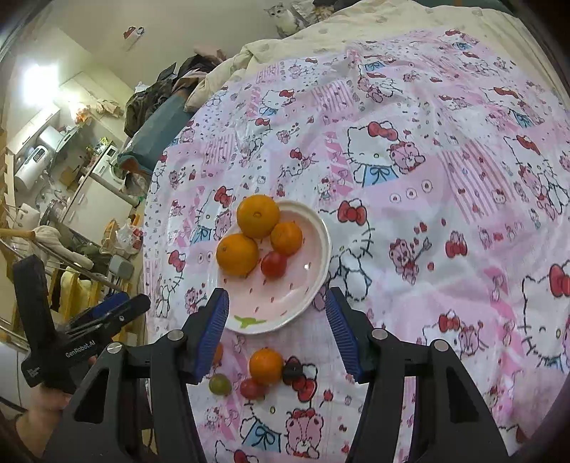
### Is the surface at (x=127, y=92) more distant from the camera than 50 inches?
yes

### Determine the distance from the surface at (x=337, y=247) to the surface at (x=192, y=94). Use inches.
33.9

### Measure the straight-line distance from the surface at (x=214, y=125) to the surface at (x=129, y=209). Use inches.
95.7

### What is the distance between the camera and the surface at (x=432, y=164) (inches)?
8.5

### How far off is the surface at (x=221, y=107) from whoever took this picture (inches)?
24.1

